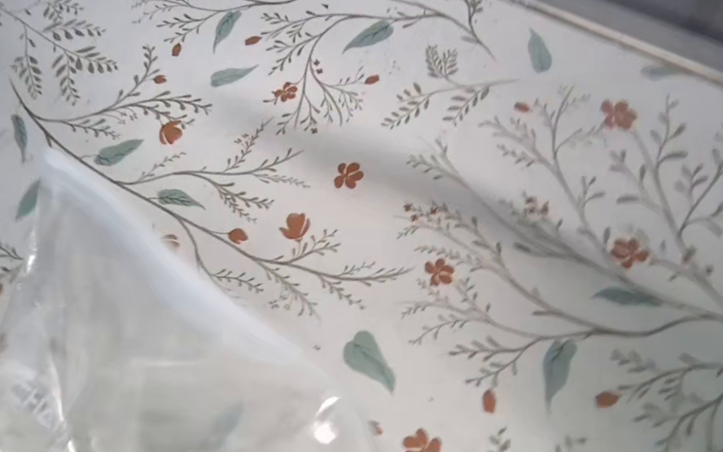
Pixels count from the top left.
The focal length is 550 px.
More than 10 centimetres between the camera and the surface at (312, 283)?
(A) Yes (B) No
A
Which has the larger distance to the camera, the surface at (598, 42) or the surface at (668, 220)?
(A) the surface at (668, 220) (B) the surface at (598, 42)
B
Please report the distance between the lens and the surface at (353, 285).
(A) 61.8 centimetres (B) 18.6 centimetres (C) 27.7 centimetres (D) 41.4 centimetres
C
